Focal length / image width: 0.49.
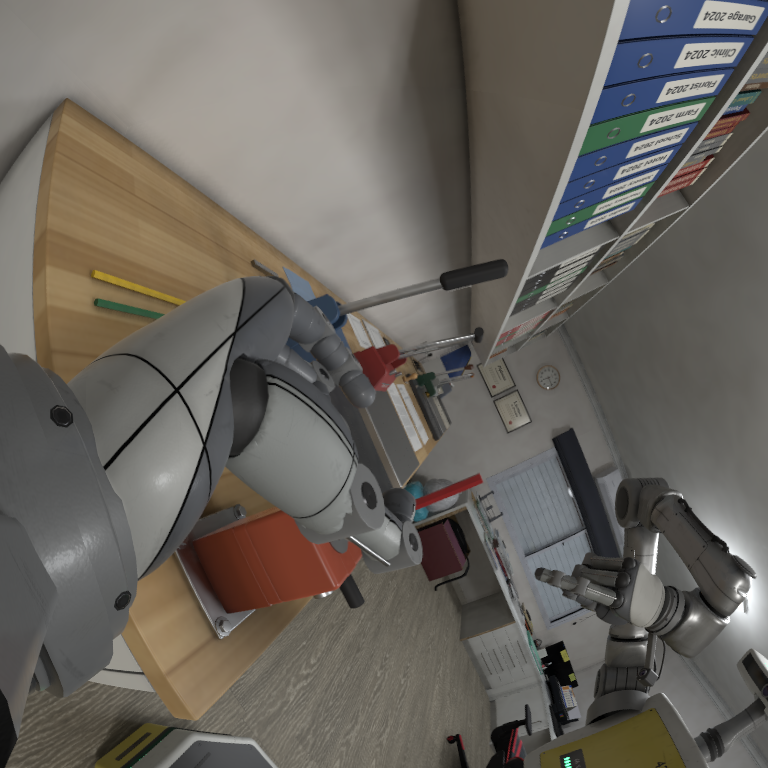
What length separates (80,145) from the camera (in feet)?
0.939

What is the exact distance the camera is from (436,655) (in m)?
2.788

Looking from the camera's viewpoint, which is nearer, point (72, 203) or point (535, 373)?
point (72, 203)

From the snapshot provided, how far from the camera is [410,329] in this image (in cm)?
227.6

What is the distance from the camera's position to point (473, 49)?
441 mm

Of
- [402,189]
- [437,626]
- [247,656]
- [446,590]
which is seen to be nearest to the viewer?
[247,656]

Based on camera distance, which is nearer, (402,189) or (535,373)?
(402,189)

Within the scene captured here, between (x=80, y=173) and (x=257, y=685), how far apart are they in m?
1.609

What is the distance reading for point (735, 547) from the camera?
1788mm

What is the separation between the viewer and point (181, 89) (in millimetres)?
365

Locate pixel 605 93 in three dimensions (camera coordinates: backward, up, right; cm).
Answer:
(-30.2, 34.4, 26.3)

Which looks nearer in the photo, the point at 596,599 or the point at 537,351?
the point at 596,599

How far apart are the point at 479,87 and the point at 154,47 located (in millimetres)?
532

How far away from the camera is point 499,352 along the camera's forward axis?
331.9 centimetres

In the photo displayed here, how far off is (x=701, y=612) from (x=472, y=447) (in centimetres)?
430.9

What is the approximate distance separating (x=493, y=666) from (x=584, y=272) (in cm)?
439.0

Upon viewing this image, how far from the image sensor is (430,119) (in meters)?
0.644

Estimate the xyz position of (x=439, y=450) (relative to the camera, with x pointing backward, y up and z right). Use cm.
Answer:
(-459.8, -81.9, 68.4)

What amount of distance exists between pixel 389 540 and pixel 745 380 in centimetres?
234.7

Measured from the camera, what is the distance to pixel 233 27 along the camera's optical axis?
0.308 m

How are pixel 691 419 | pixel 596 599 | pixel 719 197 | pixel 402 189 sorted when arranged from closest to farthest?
pixel 596 599
pixel 402 189
pixel 719 197
pixel 691 419

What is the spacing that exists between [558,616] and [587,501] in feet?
5.834

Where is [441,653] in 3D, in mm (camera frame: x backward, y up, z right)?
(-2915, -2529, 540)
